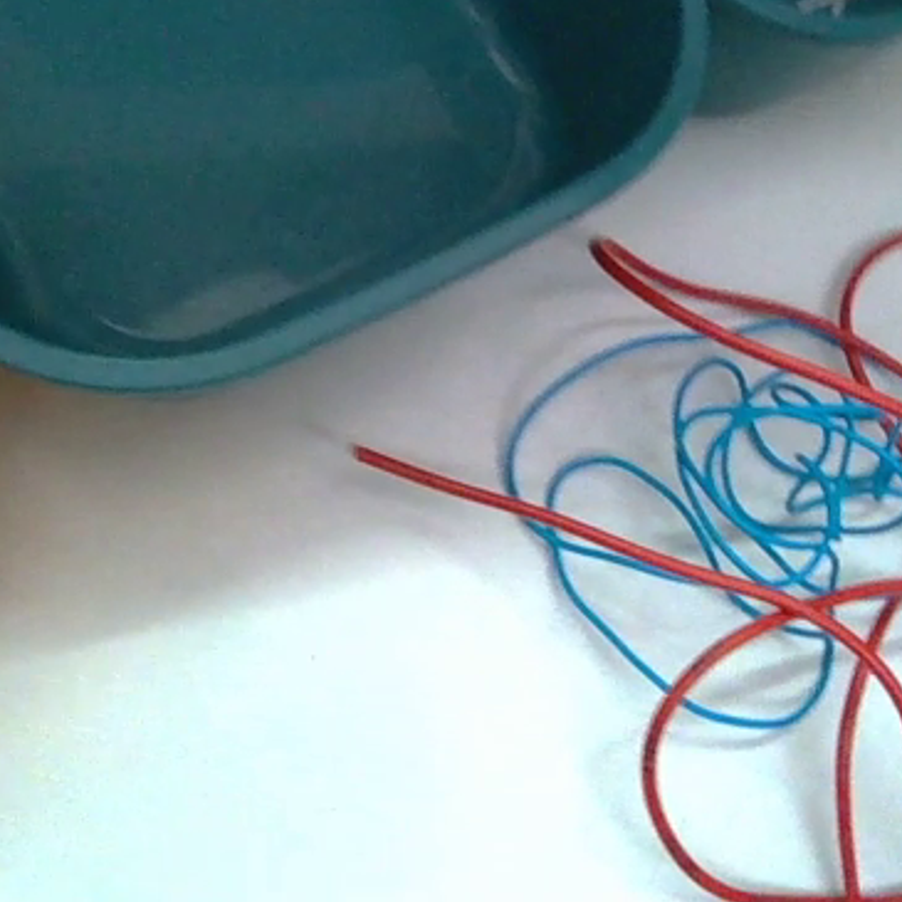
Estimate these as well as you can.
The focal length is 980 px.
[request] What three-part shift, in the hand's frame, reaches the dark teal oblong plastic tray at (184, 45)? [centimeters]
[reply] left: 6.7 cm / up: 2.9 cm / forward: 17.2 cm
